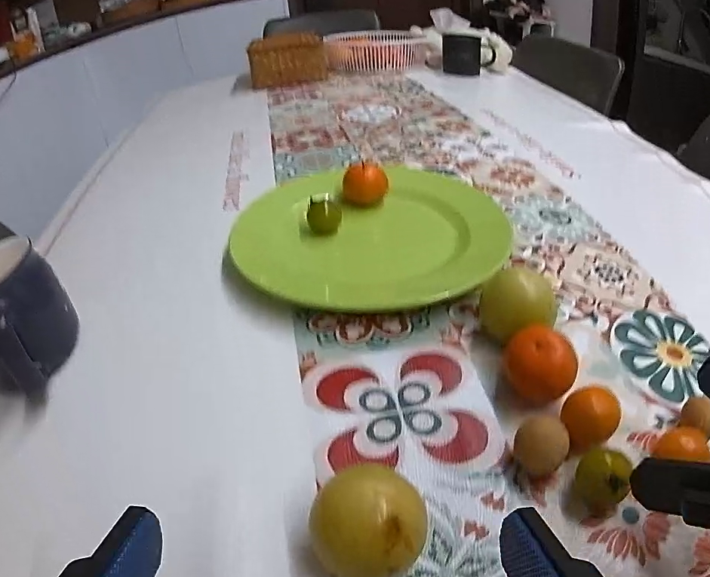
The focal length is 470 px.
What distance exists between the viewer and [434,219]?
38.9cm

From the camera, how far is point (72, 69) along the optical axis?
1481 millimetres

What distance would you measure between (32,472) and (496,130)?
65.5 cm

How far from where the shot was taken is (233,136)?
2.143ft

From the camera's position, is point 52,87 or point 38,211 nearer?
point 38,211

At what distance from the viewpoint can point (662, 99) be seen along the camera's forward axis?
1774 mm

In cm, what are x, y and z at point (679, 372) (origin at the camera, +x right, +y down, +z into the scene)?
(21.6, 4.3, 25.0)

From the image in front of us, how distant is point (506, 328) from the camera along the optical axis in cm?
25.7

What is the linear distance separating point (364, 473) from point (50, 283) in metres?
0.255

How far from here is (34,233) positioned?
116.2 centimetres

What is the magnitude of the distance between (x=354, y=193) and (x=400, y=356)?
177mm

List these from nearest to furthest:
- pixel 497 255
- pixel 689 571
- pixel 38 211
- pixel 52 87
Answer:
pixel 689 571 → pixel 497 255 → pixel 38 211 → pixel 52 87

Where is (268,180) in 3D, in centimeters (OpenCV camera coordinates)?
(-9.3, -12.1, 49.8)

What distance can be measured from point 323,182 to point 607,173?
1.150 ft

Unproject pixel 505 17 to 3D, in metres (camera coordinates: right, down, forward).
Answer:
(0.724, -1.358, 1.909)

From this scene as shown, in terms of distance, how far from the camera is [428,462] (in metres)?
0.214

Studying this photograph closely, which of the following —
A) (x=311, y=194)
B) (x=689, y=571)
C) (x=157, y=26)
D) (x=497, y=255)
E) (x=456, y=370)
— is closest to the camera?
(x=689, y=571)

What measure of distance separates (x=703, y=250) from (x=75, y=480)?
56.1 centimetres

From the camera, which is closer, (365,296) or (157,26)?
(365,296)

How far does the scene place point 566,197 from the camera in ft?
1.454

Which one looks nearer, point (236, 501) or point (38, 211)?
point (236, 501)

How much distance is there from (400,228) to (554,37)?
0.878m

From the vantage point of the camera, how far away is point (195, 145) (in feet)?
2.115
